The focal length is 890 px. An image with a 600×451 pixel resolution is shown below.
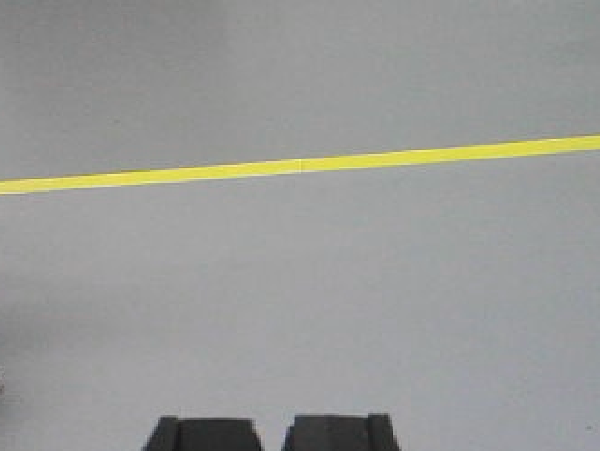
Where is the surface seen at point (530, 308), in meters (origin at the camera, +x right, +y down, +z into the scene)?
(0.367, 0.133, 1.446)

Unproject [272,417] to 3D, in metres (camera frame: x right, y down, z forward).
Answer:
(-0.040, 0.281, 1.307)

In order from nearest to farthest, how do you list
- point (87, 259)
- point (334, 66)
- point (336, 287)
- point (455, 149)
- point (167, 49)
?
point (336, 287) < point (87, 259) < point (455, 149) < point (334, 66) < point (167, 49)

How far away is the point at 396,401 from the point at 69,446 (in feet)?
1.58

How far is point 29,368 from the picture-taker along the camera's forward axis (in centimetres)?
145.4

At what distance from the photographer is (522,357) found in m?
1.36

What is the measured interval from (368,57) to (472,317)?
40.12 inches

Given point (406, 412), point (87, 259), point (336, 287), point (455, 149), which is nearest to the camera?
point (406, 412)

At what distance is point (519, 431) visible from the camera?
4.080 feet

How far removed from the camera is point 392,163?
1.85 meters

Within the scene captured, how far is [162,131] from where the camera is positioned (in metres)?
2.08

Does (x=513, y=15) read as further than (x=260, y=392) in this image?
Yes

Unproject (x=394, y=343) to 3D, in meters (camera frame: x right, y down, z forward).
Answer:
(0.148, 0.185, 1.412)

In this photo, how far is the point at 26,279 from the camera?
1.65 metres

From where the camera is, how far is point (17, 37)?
2.64 meters

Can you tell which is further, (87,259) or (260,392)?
(87,259)

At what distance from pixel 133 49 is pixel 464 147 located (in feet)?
3.46

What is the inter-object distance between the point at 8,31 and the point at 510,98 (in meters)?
1.52

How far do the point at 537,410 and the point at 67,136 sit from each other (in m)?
1.30

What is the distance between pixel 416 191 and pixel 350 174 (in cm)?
14.6

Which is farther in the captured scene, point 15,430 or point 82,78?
point 82,78

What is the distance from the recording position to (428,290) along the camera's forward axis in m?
1.51

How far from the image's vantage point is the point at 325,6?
2.59 meters
